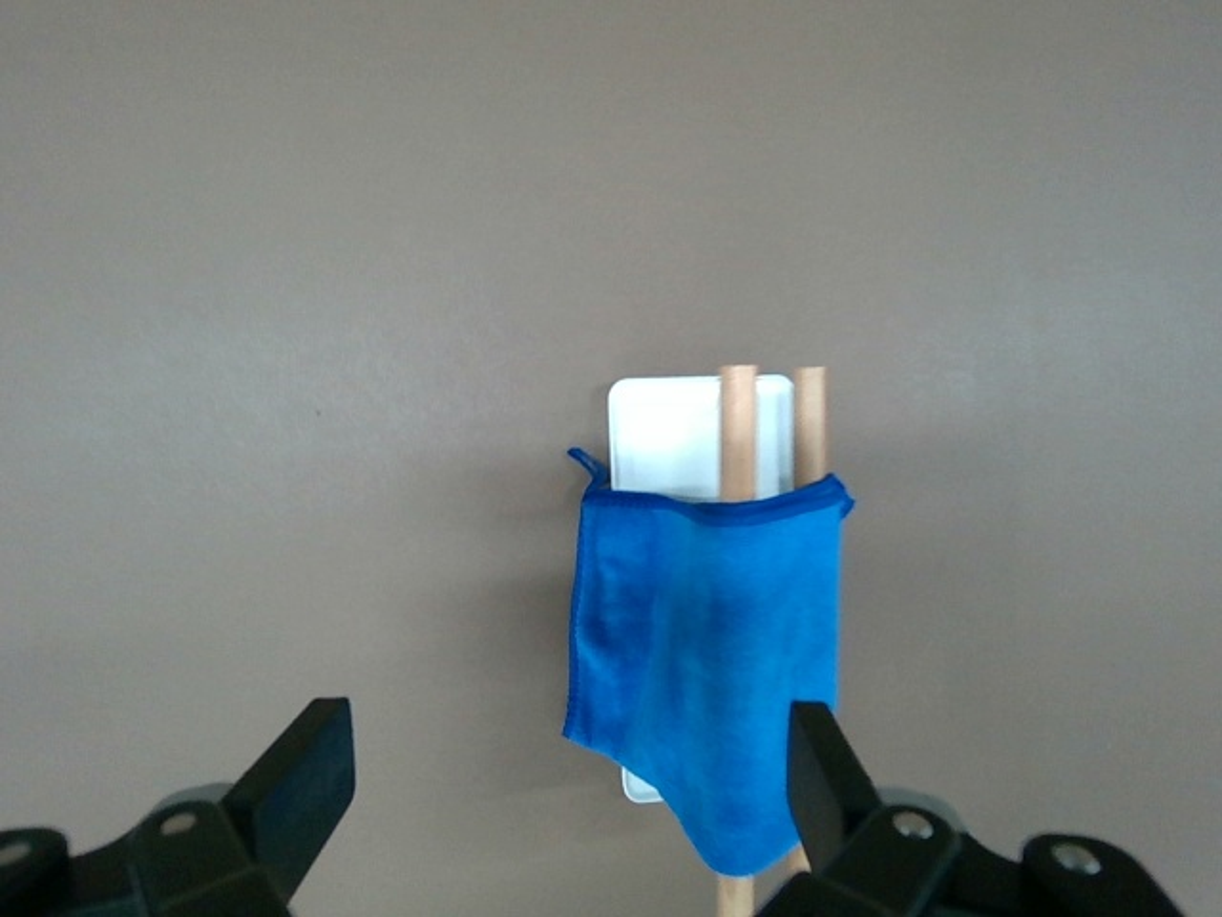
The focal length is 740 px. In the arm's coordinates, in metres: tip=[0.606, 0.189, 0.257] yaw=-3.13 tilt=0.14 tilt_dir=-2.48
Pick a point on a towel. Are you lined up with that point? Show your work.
Towel: pixel (707, 602)
Going straight down, the gripper lands at: (549, 575)
Offset right in the image ≈ 0.062 m
Offset up in the image ≈ 0.005 m (measured parallel to the ground, though from here the point appears below the landing spot)
Image right, in the arm's axes = (cos(yaw), sin(yaw)) = (cos(-3.13), sin(-3.13)) = (-1.000, -0.012)
Image up, in the arm's axes = (-sin(yaw), cos(yaw)) = (0.012, -1.000)
Move = offset right * image right + offset up * image up = 0.062 * (-1.000, -0.012) + 0.005 * (0.012, -1.000) = (-0.062, -0.006) m
Target = tip + move = (0.606, 0.189) + (-0.062, -0.006) = (0.544, 0.183) m
Length of the move = sqrt((-0.062)^2 + (-0.006)^2) = 0.062 m
Lined up (within 0.02 m)? 0.062 >= 0.02, so no
